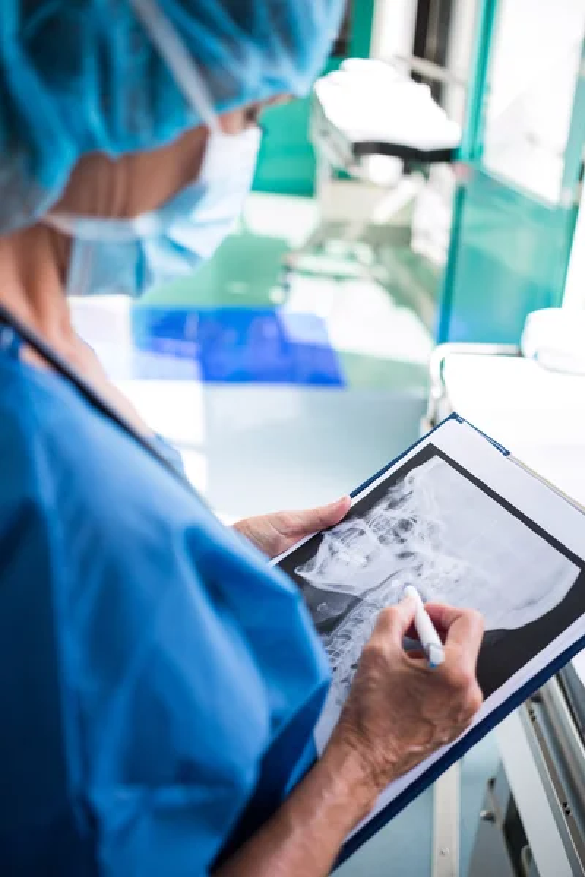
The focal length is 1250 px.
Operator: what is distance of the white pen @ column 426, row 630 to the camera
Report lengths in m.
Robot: Roughly 0.97 metres.
